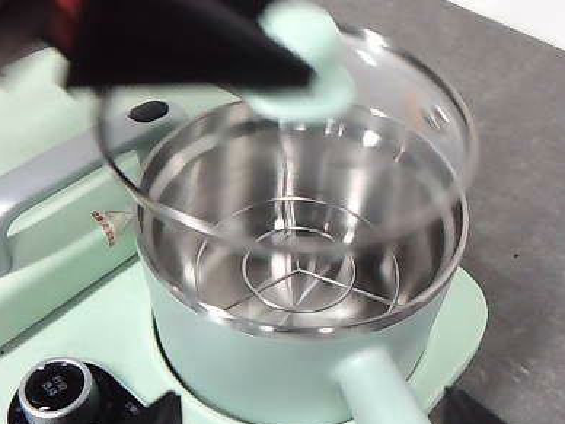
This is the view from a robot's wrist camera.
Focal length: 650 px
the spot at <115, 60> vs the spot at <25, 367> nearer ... the spot at <115, 60>
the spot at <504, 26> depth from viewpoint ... 28 inches
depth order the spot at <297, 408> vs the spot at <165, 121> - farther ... the spot at <165, 121>
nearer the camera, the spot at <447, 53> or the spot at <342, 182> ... the spot at <342, 182>
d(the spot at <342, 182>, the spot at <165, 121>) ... 4 inches
